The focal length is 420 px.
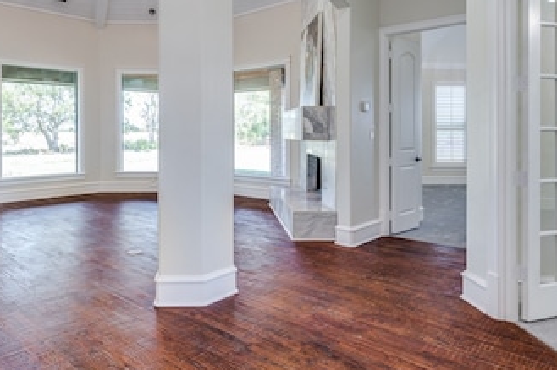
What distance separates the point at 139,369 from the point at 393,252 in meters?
3.02

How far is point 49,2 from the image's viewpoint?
636 centimetres

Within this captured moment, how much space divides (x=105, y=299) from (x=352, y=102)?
3.08 m

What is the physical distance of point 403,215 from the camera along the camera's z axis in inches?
214

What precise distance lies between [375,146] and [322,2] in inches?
73.5

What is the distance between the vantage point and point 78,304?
2929 mm

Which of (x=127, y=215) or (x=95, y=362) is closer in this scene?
(x=95, y=362)

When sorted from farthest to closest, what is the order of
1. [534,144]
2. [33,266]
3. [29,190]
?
1. [29,190]
2. [33,266]
3. [534,144]

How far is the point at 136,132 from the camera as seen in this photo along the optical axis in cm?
777

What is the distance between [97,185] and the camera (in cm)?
763

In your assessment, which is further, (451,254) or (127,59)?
(127,59)

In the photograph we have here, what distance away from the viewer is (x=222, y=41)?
9.58ft

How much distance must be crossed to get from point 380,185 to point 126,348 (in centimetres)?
352

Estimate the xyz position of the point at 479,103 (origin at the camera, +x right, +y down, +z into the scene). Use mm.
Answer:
(1369, -598, 3112)

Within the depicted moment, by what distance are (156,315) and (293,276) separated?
1307mm

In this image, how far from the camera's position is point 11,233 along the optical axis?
4685 millimetres

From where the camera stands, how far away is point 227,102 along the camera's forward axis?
304cm

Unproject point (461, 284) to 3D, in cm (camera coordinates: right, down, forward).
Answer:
(141, 75, 374)

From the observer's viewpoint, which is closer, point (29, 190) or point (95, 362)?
point (95, 362)

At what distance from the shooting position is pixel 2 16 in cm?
604

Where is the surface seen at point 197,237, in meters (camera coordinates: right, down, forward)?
(-0.59, 0.35, 2.96)

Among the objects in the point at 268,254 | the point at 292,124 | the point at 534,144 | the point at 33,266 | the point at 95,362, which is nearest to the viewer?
the point at 95,362

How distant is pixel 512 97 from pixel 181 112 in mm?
2165
